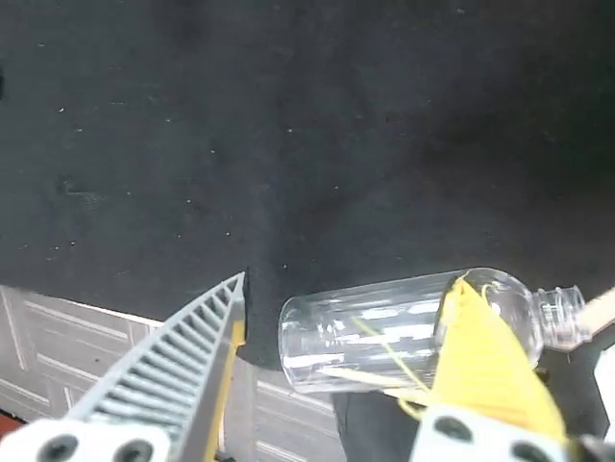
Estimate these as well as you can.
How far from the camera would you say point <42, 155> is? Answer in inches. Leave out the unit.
11.6
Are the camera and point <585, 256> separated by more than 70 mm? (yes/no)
Yes
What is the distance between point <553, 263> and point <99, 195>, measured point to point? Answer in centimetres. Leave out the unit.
25.4
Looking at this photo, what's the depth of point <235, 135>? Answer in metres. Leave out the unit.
0.214
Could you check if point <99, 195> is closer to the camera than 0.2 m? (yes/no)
No
